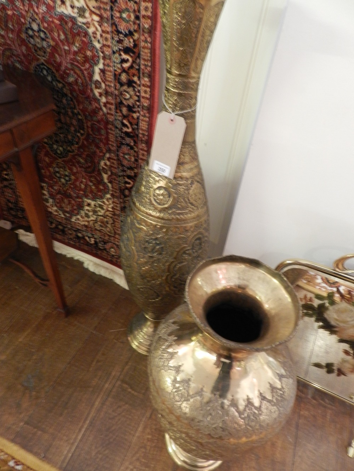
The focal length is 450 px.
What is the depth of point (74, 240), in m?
1.333
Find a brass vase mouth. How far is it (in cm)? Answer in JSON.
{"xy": [243, 303], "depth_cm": 78.0}
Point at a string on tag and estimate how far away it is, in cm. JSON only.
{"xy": [176, 112], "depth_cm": 78.9}
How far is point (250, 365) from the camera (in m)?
0.704
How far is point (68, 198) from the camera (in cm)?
123.6
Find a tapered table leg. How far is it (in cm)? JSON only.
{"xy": [38, 220], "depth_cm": 101.1}
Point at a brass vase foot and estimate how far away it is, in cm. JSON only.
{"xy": [141, 332], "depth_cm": 114.8}
